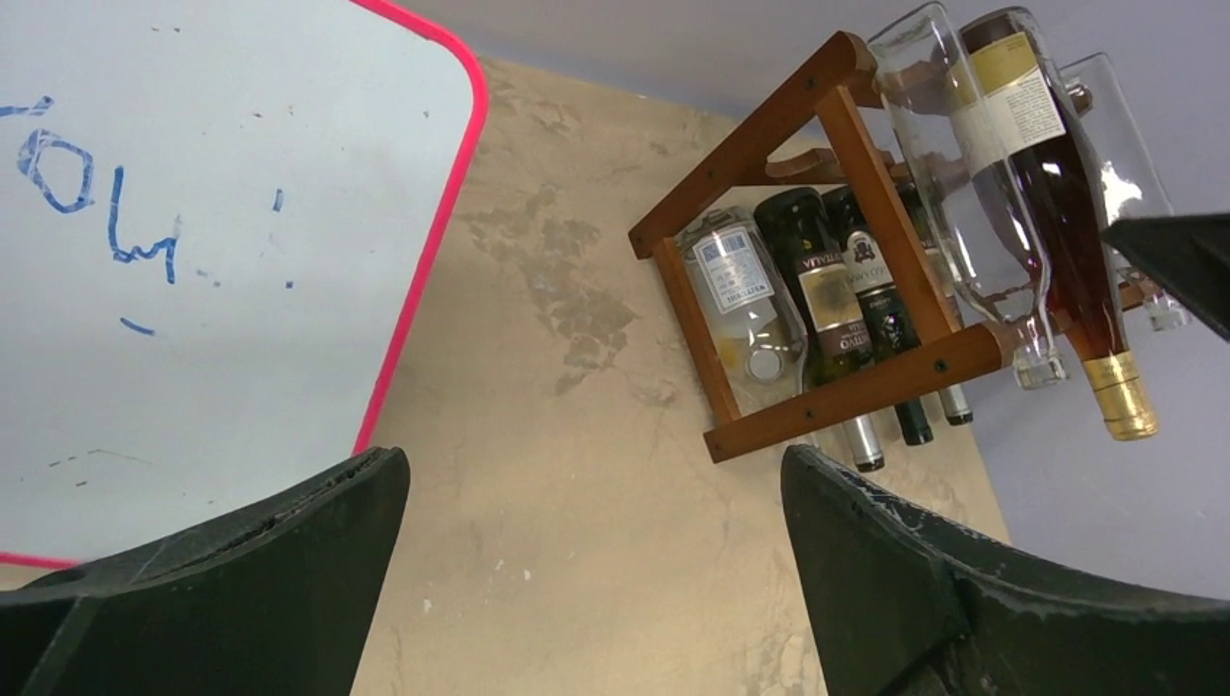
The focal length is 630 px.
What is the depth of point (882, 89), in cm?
42.6
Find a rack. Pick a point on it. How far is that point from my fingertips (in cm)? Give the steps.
Where the fingertips would meet: at (591, 459), depth ≈ 14.8 cm
Rack: at (826, 90), depth ≈ 41.2 cm
Forward = object depth − fingertip depth = 41.2 − 14.8 = 26.4 cm
Right of the fingertips ≈ 14.2 cm
Down from the fingertips ≈ -20.0 cm
Total distance = √(forward² + right² + down²) = √(26.4² + 14.2² + (-20.0)²) = 36.0 cm
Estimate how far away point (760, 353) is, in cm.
55.8
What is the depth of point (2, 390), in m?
0.26
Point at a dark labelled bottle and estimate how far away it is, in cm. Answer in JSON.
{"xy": [885, 318], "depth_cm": 65.8}
